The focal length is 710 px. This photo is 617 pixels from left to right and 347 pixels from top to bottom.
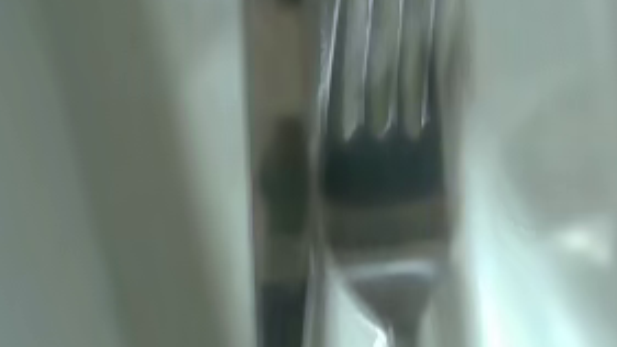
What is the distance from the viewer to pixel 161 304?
0.144 meters

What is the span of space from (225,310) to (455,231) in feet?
0.165

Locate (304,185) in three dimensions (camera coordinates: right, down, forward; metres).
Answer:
(0.000, 0.003, 0.143)

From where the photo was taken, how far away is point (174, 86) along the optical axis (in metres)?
0.141

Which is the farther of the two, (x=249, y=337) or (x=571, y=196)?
(x=249, y=337)

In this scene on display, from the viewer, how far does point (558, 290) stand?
5.13 inches

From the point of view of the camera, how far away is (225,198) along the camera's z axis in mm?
143

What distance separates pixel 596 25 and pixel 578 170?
0.025m

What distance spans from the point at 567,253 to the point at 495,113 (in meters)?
0.032

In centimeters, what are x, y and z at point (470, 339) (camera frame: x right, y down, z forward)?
(3.5, 3.6, 15.0)

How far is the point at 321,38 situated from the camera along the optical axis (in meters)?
0.142

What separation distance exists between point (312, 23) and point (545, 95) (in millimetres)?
48

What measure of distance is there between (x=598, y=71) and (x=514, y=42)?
0.028m

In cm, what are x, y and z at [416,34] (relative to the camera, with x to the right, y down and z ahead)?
(2.2, -2.8, 14.4)

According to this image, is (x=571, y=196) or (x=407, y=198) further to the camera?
(x=407, y=198)

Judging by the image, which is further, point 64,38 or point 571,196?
point 64,38

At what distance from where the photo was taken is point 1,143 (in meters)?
0.124

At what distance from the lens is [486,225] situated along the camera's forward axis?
0.479 feet

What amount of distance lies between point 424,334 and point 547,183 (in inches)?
1.75

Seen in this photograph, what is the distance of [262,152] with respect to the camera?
0.142 meters

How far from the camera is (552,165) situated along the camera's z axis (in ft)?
0.402
